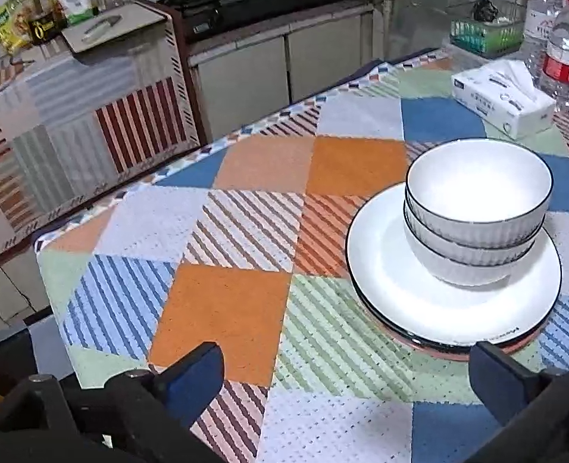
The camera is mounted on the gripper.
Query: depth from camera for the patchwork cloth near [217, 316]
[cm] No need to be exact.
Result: 42 centimeters
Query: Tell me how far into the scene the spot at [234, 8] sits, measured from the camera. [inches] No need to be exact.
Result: 51 inches
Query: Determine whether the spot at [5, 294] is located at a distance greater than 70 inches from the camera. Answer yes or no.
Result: no
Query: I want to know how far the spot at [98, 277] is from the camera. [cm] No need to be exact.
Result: 48 centimeters
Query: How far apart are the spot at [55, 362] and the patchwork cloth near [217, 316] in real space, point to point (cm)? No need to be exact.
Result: 116 centimeters
